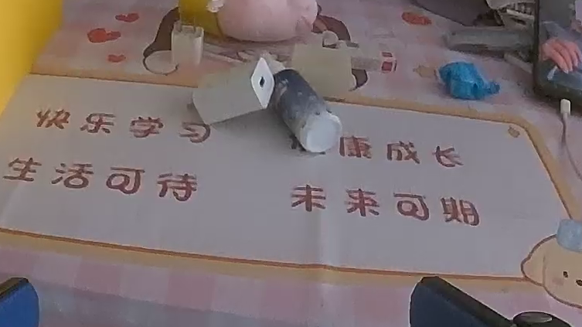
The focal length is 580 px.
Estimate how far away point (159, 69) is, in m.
0.511
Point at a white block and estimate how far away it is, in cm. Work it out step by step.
Position in the image: (234, 95)
Opposite edges: (195, 107), (272, 80)
Size in the image = √((272 - 195)² + (107 - 80)²) = 82 px
Real size ≈ 6.1 cm
Depth = focal length × real size / size in the image = 580 × 6.1 / 82 = 43.1 cm
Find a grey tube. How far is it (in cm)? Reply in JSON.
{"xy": [304, 114], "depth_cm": 41.6}
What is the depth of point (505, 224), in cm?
37.1
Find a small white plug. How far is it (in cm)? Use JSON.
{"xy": [188, 41], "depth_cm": 50.8}
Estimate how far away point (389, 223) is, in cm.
36.9
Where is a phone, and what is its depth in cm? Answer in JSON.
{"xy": [564, 52], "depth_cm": 51.5}
